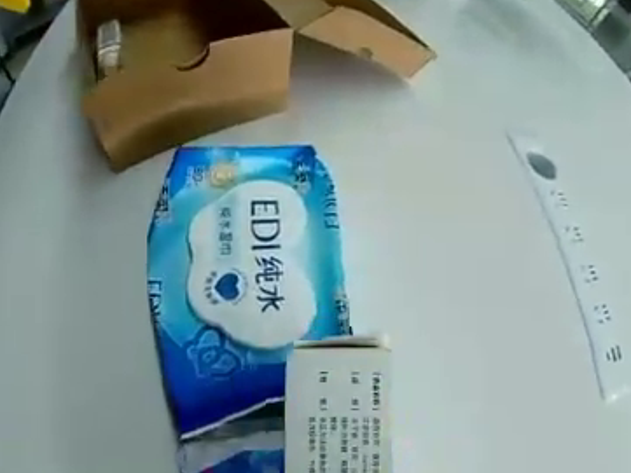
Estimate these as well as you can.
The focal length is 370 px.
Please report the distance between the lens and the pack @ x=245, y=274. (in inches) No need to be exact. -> 8 inches.
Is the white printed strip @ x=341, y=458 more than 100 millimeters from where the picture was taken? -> Nope.
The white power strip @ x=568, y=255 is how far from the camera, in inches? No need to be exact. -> 12 inches.
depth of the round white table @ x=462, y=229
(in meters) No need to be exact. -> 0.29 meters.
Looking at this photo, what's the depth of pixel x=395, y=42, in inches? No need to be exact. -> 12 inches.
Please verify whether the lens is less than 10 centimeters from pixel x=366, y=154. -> Nope.
